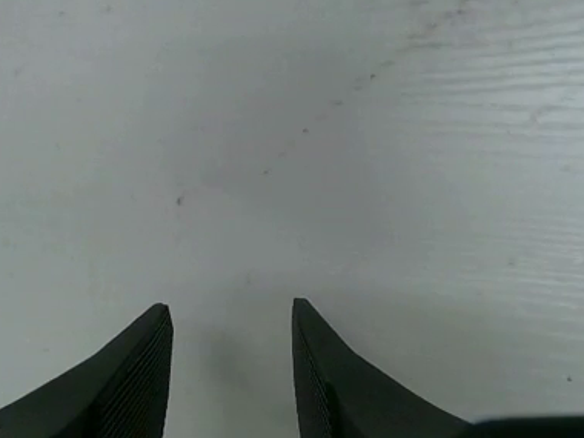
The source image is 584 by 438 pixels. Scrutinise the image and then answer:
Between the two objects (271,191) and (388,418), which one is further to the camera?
(271,191)

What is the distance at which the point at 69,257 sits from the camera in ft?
0.667

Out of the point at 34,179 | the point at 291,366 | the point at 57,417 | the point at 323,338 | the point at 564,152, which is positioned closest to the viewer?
the point at 57,417

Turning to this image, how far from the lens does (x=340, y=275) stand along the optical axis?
175mm

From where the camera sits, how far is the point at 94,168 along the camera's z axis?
0.201m

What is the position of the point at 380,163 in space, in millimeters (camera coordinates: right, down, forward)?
(25, -15, 173)

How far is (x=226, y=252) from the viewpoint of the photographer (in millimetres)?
186

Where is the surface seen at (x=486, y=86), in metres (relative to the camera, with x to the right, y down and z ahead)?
(0.051, -0.035, 0.165)

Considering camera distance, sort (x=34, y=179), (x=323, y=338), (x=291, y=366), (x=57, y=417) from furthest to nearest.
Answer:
(x=34, y=179)
(x=291, y=366)
(x=323, y=338)
(x=57, y=417)

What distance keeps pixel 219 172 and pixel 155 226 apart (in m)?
0.028

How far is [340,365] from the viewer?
0.331 feet

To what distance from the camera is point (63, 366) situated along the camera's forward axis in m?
0.203

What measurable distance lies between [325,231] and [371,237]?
13 millimetres

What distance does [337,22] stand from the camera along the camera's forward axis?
177 millimetres

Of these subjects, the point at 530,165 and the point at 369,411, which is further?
the point at 530,165

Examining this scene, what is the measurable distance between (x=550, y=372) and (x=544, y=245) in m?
0.033

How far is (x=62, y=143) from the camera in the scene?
0.673 feet

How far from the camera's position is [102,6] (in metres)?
0.201

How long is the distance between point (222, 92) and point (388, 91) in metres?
0.051

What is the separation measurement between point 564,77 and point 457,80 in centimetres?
2.6

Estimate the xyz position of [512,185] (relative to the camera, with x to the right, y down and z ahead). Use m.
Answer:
(0.057, -0.009, 0.162)

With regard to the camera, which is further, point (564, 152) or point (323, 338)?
point (564, 152)

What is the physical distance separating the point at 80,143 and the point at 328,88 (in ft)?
0.285
